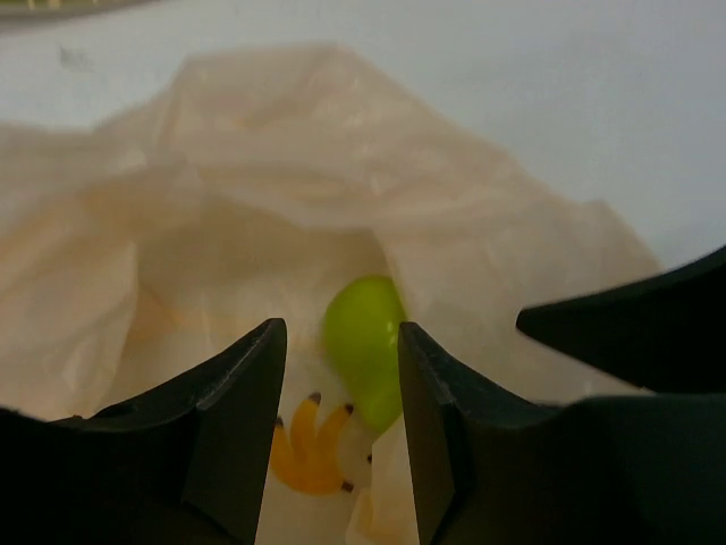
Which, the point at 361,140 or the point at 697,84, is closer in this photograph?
the point at 361,140

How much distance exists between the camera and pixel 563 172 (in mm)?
384

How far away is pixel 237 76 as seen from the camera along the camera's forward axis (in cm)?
31.0

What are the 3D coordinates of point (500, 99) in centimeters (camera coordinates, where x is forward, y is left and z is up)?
(38.0, -12.3, 15.5)

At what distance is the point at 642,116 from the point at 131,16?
455 millimetres

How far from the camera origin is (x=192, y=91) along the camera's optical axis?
29.7 centimetres

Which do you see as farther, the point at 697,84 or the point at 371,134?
the point at 697,84

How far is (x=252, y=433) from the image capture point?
4.26 inches

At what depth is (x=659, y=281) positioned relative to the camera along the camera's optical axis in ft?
0.593

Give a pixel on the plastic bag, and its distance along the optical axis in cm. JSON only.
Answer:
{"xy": [318, 148], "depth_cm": 31.5}

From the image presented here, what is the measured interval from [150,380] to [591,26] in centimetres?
50.5

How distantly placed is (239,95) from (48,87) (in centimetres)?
11.6

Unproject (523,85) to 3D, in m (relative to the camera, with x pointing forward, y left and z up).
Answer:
(0.392, -0.147, 0.173)

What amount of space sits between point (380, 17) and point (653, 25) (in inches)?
12.61

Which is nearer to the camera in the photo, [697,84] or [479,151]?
[479,151]

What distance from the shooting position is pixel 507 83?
0.387 m

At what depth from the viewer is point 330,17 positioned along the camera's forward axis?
347mm

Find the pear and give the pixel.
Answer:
(366, 341)

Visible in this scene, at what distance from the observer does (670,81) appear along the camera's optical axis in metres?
0.457
